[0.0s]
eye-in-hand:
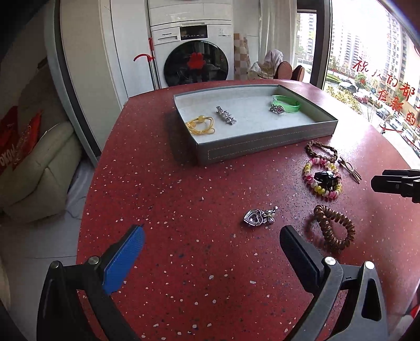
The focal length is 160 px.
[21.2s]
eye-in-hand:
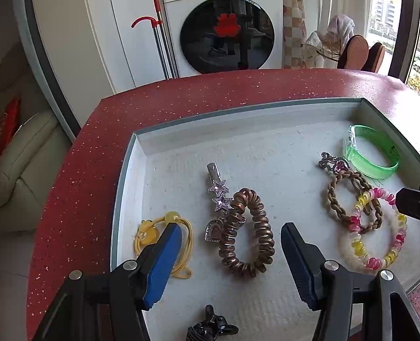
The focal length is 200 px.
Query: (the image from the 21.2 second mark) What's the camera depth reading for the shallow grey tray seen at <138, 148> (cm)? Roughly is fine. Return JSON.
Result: {"result_cm": 20}
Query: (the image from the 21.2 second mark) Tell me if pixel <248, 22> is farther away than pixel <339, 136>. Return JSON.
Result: {"result": true}
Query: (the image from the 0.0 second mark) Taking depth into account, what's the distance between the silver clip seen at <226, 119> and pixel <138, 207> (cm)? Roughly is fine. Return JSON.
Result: {"result_cm": 21}
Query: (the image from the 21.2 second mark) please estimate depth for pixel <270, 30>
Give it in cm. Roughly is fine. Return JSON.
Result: {"result_cm": 83}
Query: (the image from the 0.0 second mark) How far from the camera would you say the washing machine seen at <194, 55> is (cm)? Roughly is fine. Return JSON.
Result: {"result_cm": 91}
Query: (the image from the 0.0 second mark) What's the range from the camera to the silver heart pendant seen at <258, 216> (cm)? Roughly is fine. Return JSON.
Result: {"result_cm": 16}
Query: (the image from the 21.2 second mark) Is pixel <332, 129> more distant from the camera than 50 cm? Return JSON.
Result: {"result": false}
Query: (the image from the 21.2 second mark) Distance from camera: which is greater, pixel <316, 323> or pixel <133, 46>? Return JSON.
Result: {"result": "pixel <133, 46>"}
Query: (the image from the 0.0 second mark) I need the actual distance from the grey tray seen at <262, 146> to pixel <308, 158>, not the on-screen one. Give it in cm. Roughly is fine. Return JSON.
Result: {"result_cm": 8}
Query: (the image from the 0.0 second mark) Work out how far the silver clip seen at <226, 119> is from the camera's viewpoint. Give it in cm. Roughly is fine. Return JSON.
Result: {"result_cm": 28}
